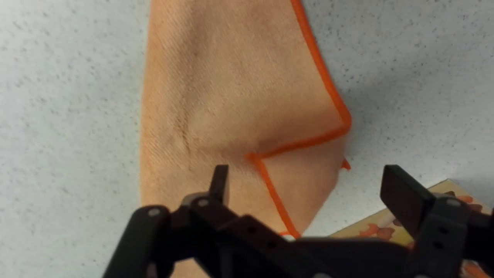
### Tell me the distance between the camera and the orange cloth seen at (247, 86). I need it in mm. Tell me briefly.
About 197 mm from the camera.

